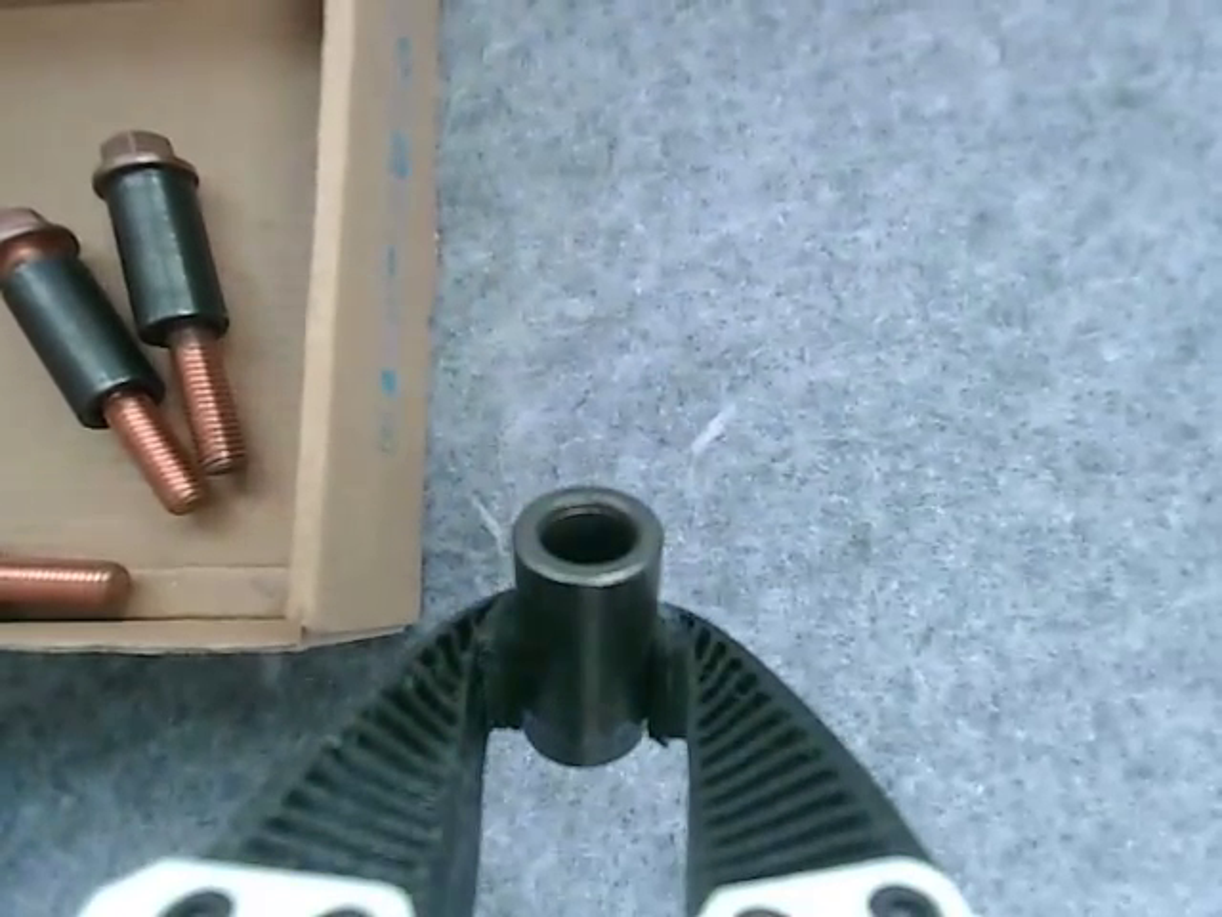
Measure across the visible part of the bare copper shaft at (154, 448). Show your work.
True span ≈ 2.9 cm
Endpoints: (118, 394), (194, 508)
Span in pixels = √((194 − 118)² + (508 − 394)²) = 137 px
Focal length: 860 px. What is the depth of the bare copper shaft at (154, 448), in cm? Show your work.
Distance = focal length × true span / span in pixels = 860 × 2.9 / 137 = 18.2 cm
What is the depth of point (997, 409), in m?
0.184
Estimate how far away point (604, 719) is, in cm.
11.6
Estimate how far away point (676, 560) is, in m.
0.183
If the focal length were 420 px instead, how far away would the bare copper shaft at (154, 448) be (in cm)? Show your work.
Distance = focal length × true span / span in pixels = 420 × 2.9 / 137 = 8.9 cm
